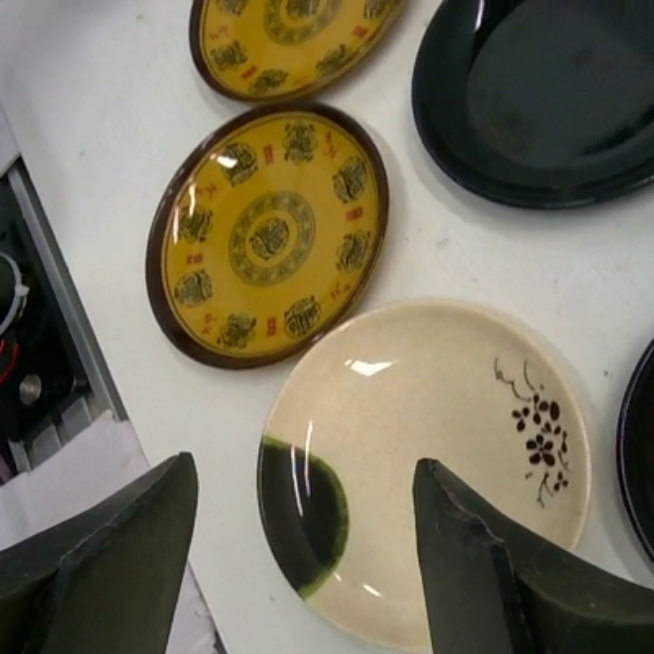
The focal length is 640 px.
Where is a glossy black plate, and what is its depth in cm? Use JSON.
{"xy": [553, 102], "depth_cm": 29.0}
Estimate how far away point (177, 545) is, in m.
0.132
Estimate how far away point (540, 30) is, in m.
0.299
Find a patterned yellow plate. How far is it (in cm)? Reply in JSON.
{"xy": [270, 219], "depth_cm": 35.3}
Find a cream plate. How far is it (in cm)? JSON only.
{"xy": [448, 383], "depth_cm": 29.2}
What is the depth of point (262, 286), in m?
0.348
